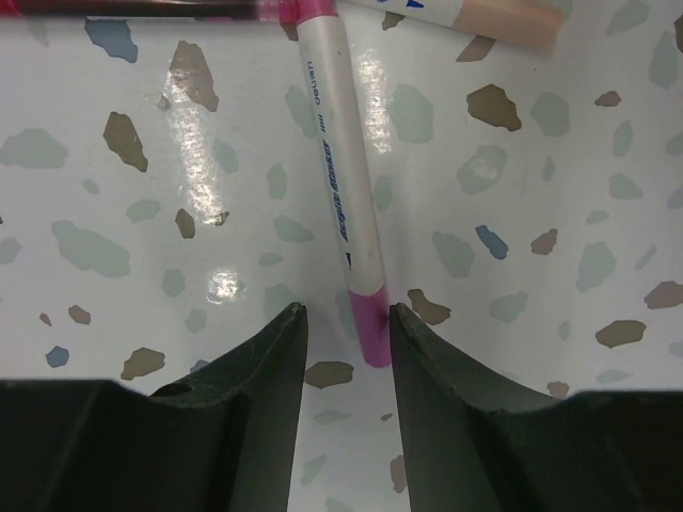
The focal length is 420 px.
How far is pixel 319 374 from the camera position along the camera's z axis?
16.6 centimetres

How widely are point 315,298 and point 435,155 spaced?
0.217 ft

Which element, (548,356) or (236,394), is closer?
(236,394)

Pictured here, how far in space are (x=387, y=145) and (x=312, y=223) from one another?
37 millimetres

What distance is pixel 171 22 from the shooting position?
0.124 m

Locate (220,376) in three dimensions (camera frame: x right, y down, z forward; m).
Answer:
(-0.026, 0.023, 0.083)

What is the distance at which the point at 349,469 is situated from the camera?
0.598 ft

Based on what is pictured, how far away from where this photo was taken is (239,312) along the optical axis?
0.155m

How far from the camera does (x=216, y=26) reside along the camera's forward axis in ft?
0.410

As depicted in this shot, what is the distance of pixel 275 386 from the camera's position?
3.66 inches

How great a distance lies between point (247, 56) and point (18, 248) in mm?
102

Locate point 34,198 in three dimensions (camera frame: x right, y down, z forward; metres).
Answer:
(-0.105, -0.021, 0.138)

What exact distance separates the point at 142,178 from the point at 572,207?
0.150m

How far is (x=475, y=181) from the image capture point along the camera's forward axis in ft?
0.477

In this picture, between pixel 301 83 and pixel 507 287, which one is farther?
pixel 507 287

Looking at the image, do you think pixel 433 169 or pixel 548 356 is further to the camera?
pixel 548 356

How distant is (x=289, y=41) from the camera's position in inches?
5.02
